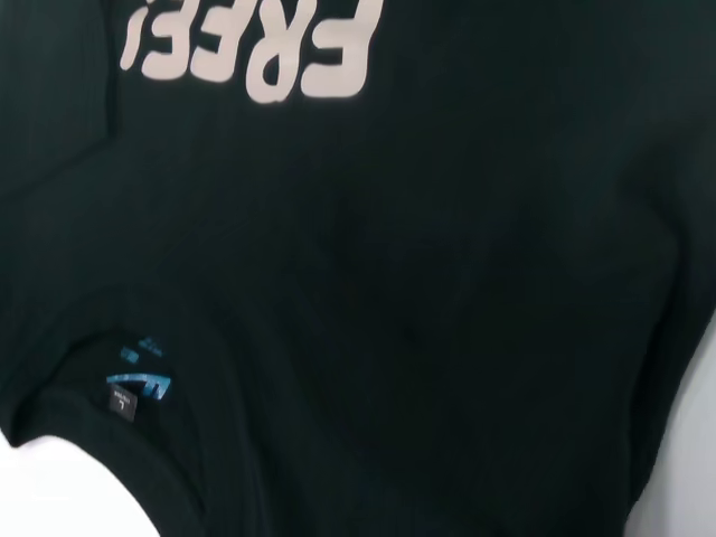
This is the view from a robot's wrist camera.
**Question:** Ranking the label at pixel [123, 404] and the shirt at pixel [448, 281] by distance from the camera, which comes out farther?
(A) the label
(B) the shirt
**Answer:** A

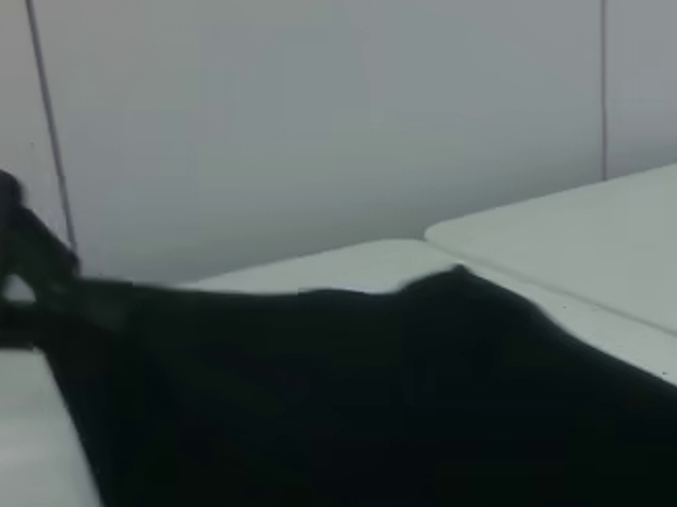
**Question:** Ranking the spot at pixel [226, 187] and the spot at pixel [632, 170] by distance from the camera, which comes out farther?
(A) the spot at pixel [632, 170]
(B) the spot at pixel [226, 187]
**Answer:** A

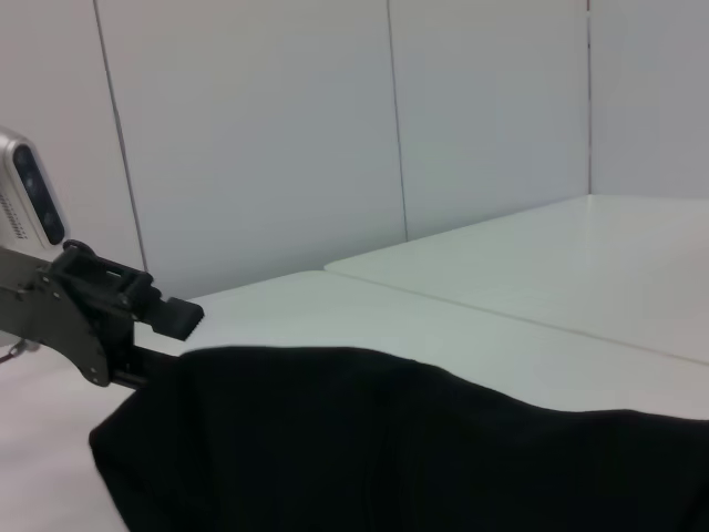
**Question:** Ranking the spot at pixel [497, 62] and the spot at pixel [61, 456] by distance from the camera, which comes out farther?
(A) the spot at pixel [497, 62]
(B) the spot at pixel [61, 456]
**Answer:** A

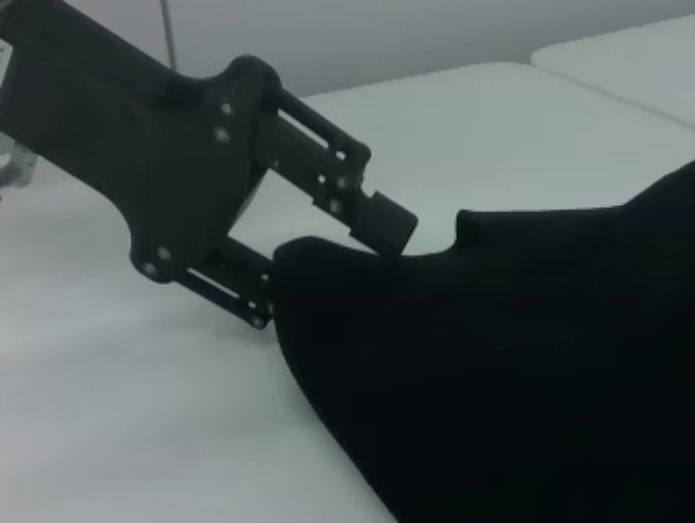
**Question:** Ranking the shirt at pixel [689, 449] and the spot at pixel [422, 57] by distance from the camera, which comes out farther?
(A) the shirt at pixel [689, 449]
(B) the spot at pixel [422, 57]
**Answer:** B

